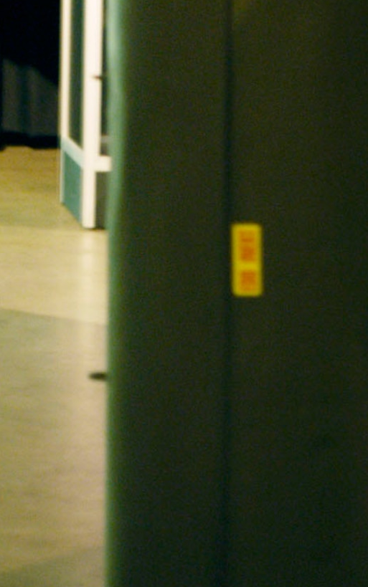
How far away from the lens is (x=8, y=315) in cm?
512

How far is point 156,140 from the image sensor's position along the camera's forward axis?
1.69 meters

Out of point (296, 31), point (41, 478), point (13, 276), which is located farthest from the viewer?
point (13, 276)

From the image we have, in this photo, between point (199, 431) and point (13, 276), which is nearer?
point (199, 431)

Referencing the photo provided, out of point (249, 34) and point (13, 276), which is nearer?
point (249, 34)

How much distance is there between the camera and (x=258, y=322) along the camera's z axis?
1670mm

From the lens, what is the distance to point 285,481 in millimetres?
1695

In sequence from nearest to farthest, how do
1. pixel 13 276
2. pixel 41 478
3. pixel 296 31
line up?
pixel 296 31
pixel 41 478
pixel 13 276

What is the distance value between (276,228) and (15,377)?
2824 millimetres

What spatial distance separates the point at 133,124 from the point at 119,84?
54 mm

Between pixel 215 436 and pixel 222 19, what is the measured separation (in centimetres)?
44

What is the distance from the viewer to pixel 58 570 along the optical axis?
3067 millimetres

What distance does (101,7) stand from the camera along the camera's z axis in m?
6.25

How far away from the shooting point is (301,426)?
1691 millimetres

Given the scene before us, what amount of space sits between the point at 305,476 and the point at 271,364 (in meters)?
0.13

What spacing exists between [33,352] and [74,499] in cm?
125

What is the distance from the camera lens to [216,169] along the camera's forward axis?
5.44 feet

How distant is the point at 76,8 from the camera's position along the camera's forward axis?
21.9 ft

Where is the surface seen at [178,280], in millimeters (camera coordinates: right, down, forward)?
(-5, -14, 1693)

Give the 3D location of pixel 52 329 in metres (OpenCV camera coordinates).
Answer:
(-0.40, 0.11, 4.93)

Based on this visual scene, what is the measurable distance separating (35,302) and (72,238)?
117 centimetres

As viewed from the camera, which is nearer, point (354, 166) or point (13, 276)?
point (354, 166)

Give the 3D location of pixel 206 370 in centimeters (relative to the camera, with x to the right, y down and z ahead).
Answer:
(2, 8, 169)
